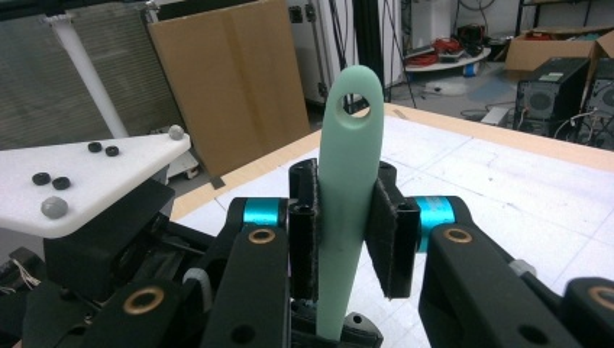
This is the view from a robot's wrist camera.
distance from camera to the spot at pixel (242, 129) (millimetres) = 1847
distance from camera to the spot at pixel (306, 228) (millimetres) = 80
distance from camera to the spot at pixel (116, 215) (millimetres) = 119
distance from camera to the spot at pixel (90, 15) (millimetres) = 1786
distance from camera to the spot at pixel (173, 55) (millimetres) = 1545
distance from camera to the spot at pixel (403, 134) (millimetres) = 570
